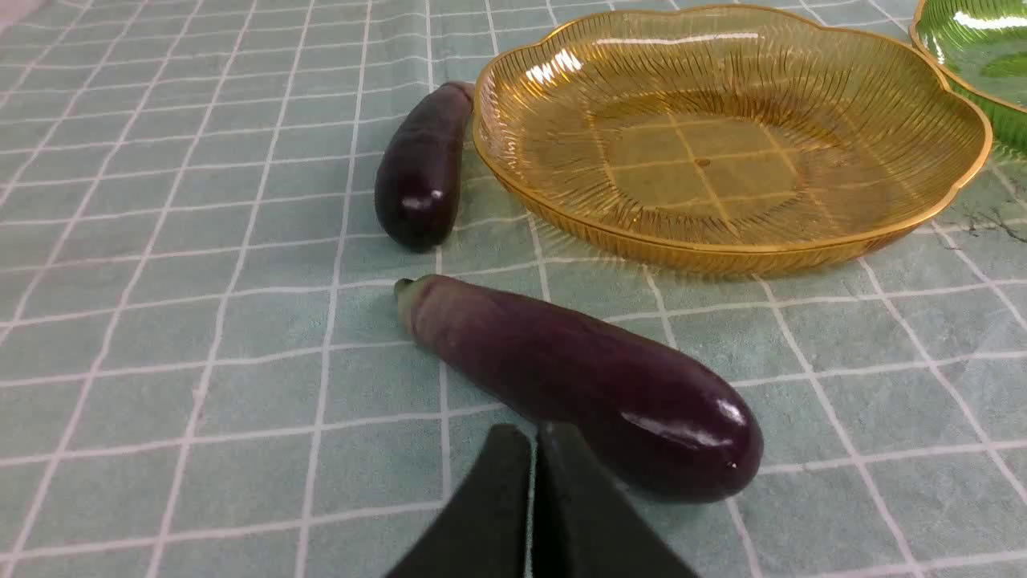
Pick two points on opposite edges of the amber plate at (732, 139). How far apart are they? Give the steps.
Real size ≈ 23.7 cm
Edge pixels: (474, 140), (991, 140)
Size in the image = 991 − 474 = 517 px
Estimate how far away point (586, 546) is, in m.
0.079
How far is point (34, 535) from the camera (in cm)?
24.4
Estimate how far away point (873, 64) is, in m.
0.404
